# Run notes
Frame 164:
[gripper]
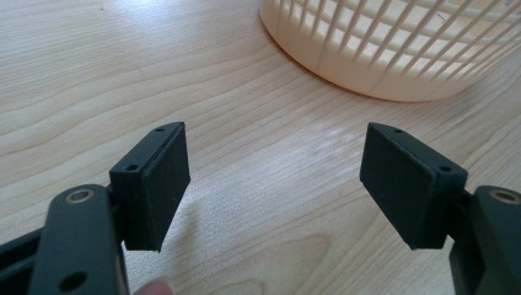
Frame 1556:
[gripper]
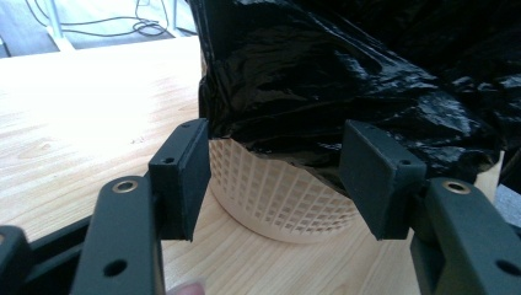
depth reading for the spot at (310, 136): 12.1 centimeters
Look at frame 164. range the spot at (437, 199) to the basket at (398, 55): 9.7 centimeters
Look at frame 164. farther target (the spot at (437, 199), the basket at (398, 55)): The basket at (398, 55)
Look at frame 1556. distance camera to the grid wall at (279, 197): 20.6 centimeters
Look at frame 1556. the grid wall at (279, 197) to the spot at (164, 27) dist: 219.8 centimeters
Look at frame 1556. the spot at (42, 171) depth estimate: 25.5 centimeters
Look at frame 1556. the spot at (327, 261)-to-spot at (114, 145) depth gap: 4.5 centimeters
